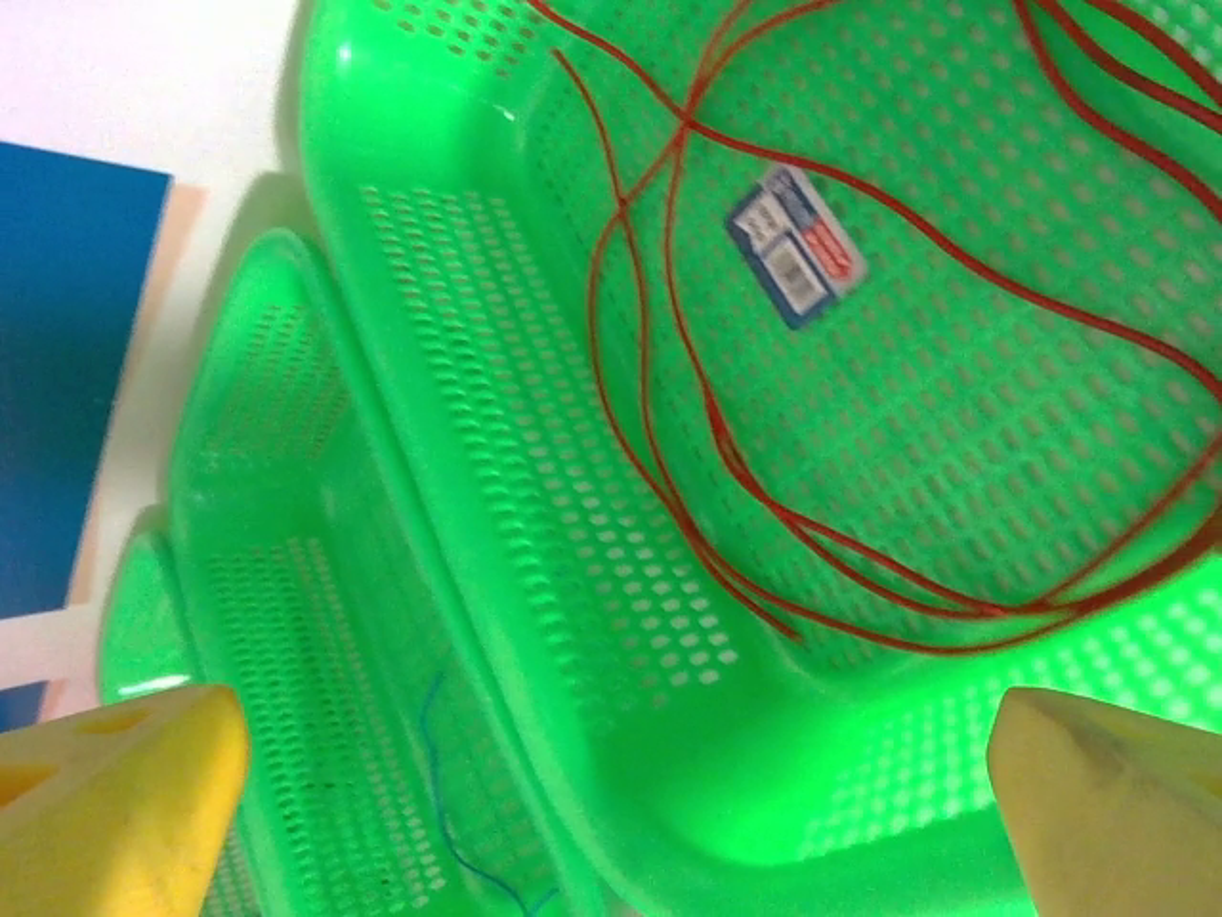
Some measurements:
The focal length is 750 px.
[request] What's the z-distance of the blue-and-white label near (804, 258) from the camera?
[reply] 10.3 inches
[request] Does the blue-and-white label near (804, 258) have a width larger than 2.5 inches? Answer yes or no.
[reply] No
